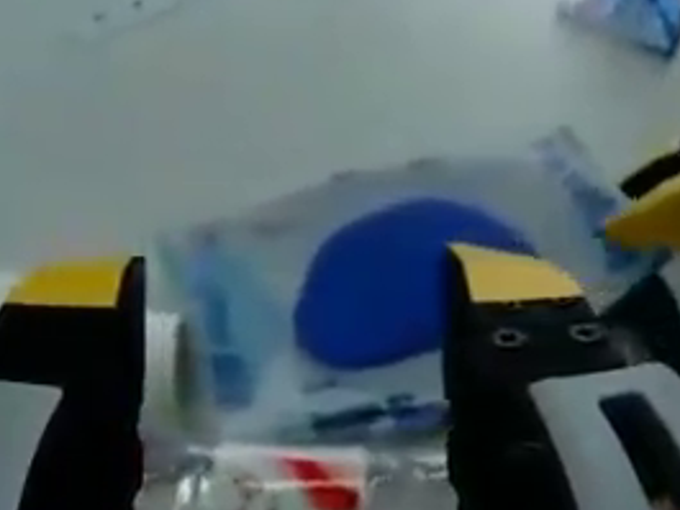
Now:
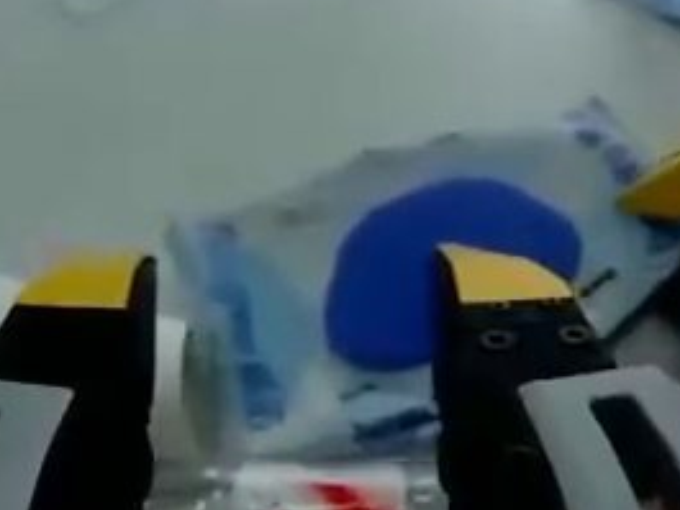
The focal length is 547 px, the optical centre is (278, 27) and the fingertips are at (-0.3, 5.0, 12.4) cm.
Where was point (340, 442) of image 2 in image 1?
[300, 429]
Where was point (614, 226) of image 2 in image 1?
[574, 245]
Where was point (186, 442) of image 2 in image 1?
[172, 426]
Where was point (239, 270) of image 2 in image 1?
[220, 274]
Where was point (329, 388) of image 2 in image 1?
[293, 381]
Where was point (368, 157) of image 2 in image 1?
[345, 178]
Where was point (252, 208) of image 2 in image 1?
[234, 220]
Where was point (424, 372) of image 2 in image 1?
[402, 370]
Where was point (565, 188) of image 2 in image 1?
[526, 209]
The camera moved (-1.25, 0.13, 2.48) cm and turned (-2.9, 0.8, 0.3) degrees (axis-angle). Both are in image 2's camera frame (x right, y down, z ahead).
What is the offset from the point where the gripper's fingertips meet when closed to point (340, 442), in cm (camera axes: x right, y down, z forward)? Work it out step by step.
Match in image 1: (300, 429)
Lens distortion: significant, but it mostly cancels in the depth
Corrected for the turn = (300, 429) rotated by (2.9, -0.8, -0.3) degrees = (294, 388)
Disparity in y = 388 - 442 = -54 px
Pixels from centre = 388 - 27 = 361 px
Depth = (focal length × move down - pixels from centre × move ahead) / disparity = (547 × 0.13 - 361 × 2.48) / (-54) = (71.11 - 895.28) / (-54) = -824.17 / (-54) = 15.3 cm
Right of the camera ≈ 2.2 cm
Down from the camera ≈ 14.8 cm
Offset = (right, down, depth) - fingertips = (2.2, 14.8, 15.3) - (-0.3, 5.0, 12.4) = (2.5, 9.8, 2.9) cm
Between the fingers? no
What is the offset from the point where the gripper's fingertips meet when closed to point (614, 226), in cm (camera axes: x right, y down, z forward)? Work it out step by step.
Match in image 1: (574, 245)
Lens distortion: too large to triangulate
Estimated depth ≈ 19.3 cm
Right of the camera ≈ 14.6 cm
Down from the camera ≈ 8.7 cm
Offset = (right, down, depth) - fingertips = (14.6, 8.7, 19.3) - (-0.3, 5.0, 12.4) = (14.9, 3.7, 6.9) cm
Between the fingers? no
